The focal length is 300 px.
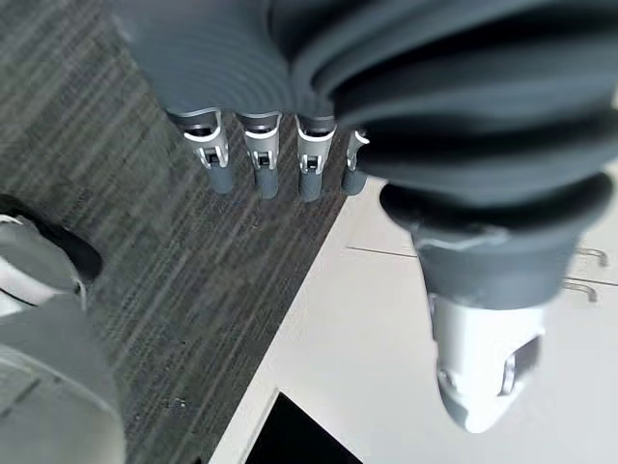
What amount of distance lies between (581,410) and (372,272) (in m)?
0.41

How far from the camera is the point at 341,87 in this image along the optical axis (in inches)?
2.44

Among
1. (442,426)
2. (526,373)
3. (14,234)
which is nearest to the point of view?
(526,373)

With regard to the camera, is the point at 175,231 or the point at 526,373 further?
the point at 175,231

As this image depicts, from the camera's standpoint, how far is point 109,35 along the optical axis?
51.3 cm

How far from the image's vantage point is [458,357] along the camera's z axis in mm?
67

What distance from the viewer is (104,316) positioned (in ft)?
1.86

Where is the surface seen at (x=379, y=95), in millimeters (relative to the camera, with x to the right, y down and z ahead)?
(11, -27, 53)

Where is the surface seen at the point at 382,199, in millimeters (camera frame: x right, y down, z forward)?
(17, -12, 74)

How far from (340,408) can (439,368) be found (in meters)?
0.57

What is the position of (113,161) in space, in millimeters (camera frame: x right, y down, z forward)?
(-362, -158, 542)

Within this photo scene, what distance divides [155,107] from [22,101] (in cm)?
19.2

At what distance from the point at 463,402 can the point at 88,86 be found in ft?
2.22

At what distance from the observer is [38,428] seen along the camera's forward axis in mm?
128

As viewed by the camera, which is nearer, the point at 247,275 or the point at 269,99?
the point at 269,99

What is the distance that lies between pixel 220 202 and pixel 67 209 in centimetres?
26.5

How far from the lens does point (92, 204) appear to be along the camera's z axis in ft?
1.75

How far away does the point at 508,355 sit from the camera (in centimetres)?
6.2

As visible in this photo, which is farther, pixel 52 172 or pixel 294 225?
pixel 294 225

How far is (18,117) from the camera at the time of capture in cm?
46.0

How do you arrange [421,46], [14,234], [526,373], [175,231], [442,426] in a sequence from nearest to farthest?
[421,46] → [526,373] → [14,234] → [442,426] → [175,231]

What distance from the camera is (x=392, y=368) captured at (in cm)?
55.1

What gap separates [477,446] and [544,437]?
0.08 m
